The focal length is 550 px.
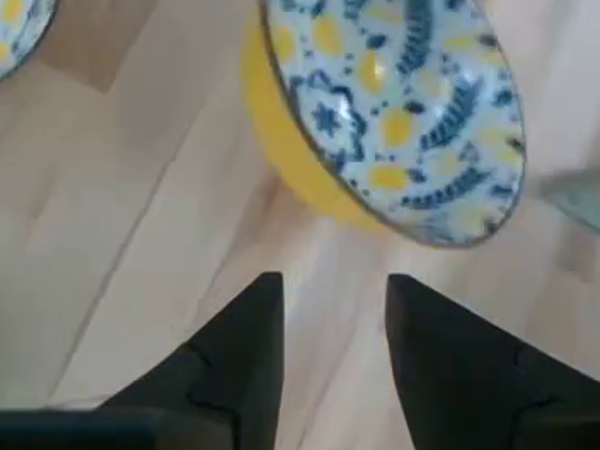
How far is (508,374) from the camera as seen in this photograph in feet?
0.22

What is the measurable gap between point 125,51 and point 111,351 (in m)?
0.15

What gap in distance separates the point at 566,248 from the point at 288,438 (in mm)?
197

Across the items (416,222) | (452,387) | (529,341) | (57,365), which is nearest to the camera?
(452,387)

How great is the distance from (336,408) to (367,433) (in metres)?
0.02

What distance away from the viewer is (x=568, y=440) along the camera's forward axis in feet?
0.17

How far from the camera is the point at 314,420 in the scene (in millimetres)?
290

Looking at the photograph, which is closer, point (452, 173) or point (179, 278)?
point (452, 173)

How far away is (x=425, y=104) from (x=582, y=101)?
0.613ft

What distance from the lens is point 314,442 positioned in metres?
0.29

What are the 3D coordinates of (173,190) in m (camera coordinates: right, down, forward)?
(-0.064, -0.018, 0.277)

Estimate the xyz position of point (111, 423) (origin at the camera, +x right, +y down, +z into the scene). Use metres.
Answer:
(-0.012, 0.013, 0.036)

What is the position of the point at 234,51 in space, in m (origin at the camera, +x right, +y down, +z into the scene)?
(-0.035, -0.091, 0.288)

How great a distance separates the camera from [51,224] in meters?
0.26

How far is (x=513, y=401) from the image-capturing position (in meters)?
0.06

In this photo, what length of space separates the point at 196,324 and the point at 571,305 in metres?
0.22

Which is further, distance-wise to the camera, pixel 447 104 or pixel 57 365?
pixel 57 365

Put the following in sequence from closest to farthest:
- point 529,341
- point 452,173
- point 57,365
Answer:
point 452,173
point 57,365
point 529,341

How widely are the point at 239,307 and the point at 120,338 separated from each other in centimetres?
19.8

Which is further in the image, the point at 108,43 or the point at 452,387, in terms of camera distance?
the point at 108,43

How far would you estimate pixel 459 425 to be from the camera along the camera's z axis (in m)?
0.07

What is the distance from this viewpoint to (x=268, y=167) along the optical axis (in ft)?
0.95

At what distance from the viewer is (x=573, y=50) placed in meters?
0.35
